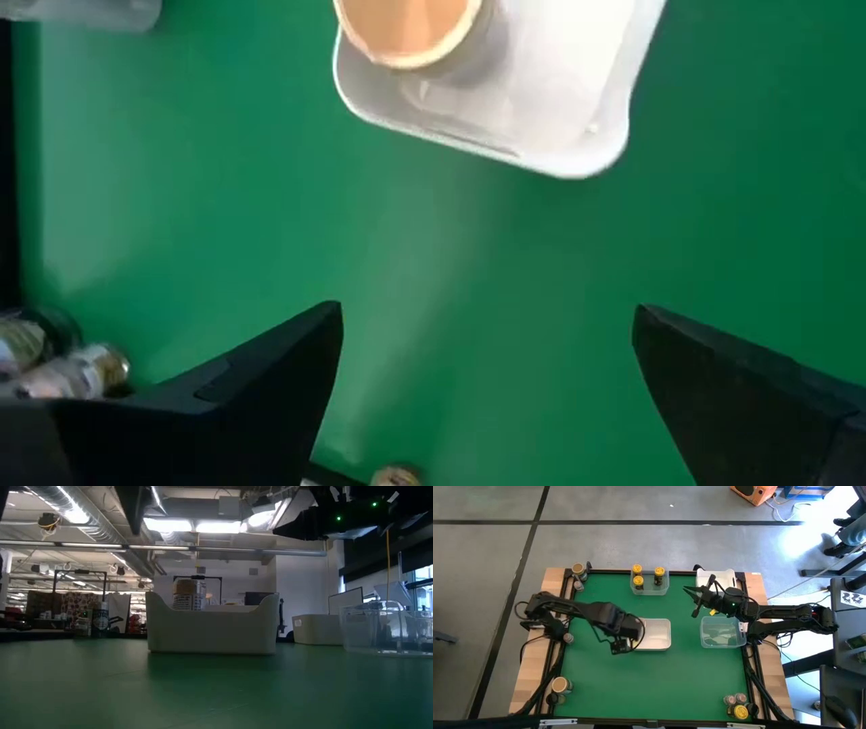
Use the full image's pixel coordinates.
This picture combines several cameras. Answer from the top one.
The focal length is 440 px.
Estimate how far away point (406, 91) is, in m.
0.272
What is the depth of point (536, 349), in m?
0.310
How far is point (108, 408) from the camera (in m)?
0.042
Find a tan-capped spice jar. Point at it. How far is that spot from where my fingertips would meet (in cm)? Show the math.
Where the fingertips would meet: at (477, 323), depth ~ 11.0 cm
Tan-capped spice jar: at (405, 31), depth ~ 16.2 cm
Forward = object depth - fingertip depth = 16.2 - 11.0 = 5.2 cm
Right of the fingertips ~ -2.2 cm
Down from the fingertips ~ -9.9 cm
Straight-line distance = sqrt(forward**2 + right**2 + down**2) = sqrt(5.2**2 + (-2.2)**2 + (-9.9)**2) = 11.4 cm
